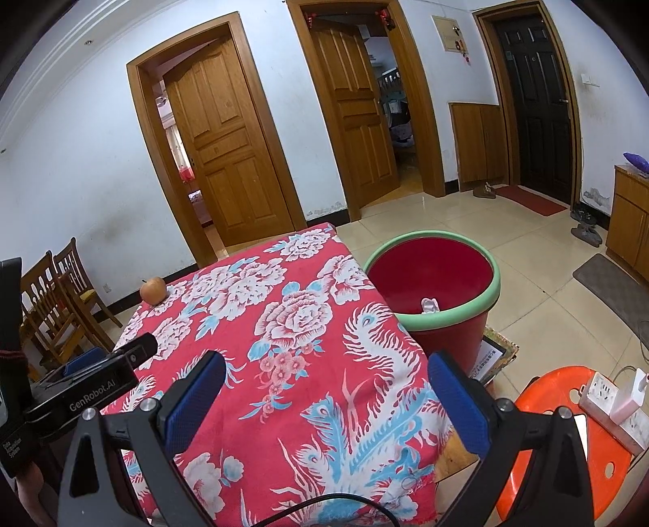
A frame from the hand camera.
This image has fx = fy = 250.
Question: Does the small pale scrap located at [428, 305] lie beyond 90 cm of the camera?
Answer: no

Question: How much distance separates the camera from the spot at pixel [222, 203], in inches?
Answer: 82.7 in

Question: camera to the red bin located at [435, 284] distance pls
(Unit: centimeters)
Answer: 51.0 cm

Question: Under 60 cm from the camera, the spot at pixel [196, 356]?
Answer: yes

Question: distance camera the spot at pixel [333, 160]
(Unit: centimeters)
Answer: 174.2 cm

